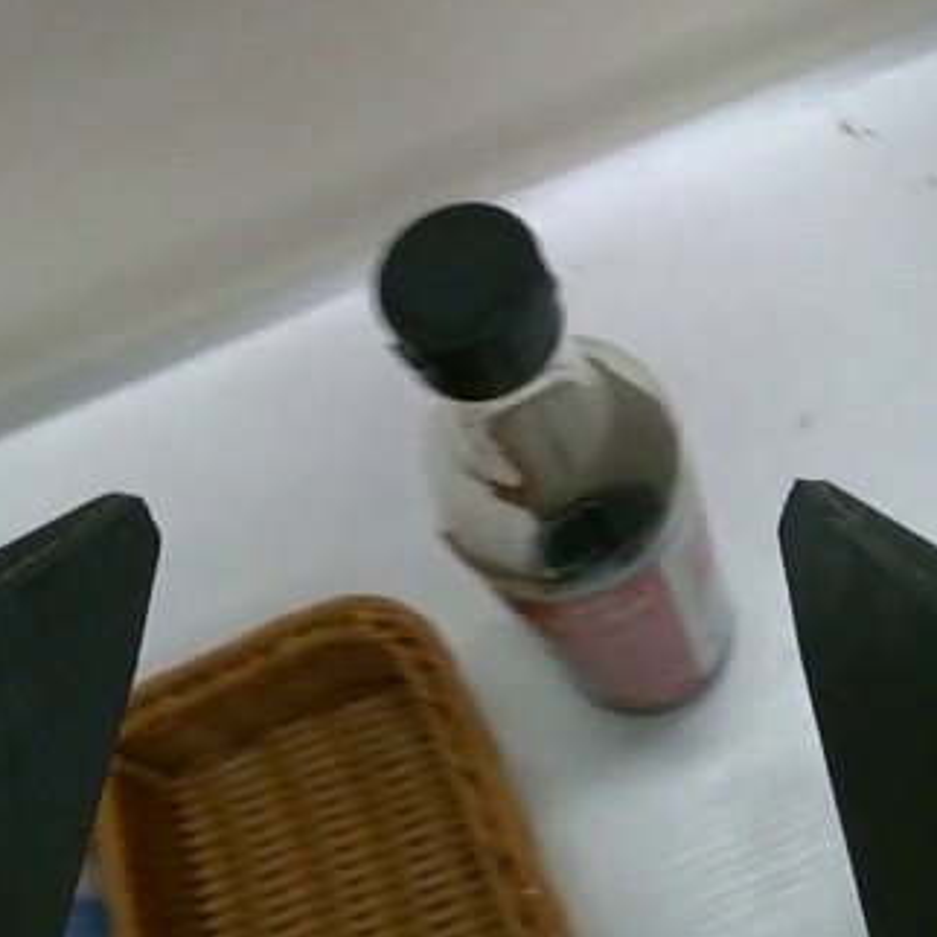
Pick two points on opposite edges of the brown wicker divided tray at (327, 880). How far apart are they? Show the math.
True span ≈ 13.4 cm
Edge pixels: (108, 880), (526, 819)
Apparent span = √((526 - 108)² + (880 - 819)²) = 422 px
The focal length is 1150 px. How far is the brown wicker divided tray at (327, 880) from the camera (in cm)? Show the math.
Distance = focal length · true span / apparent span = 1150 · 13.4 / 422 = 36.5 cm
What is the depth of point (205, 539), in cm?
47.9
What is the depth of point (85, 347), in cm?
54.8
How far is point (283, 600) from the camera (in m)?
0.46
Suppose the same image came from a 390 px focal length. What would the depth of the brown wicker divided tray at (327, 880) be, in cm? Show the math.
Distance = focal length · true span / apparent span = 390 · 13.4 / 422 = 12.4 cm
